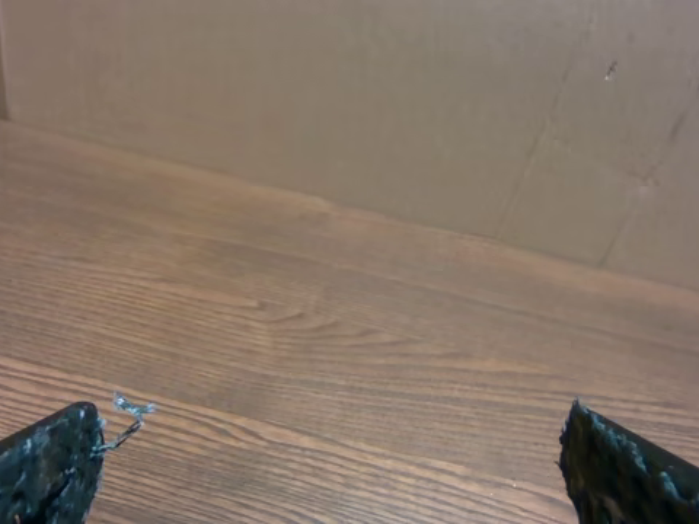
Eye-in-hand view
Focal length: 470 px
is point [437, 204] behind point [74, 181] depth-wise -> Yes
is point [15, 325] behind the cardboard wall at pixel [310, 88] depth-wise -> No
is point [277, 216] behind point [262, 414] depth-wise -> Yes
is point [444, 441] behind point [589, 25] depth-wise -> No
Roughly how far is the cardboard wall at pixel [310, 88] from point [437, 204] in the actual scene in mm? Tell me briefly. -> About 216 millimeters.
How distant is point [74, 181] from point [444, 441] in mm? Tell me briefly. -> Roughly 471 millimeters in a straight line.
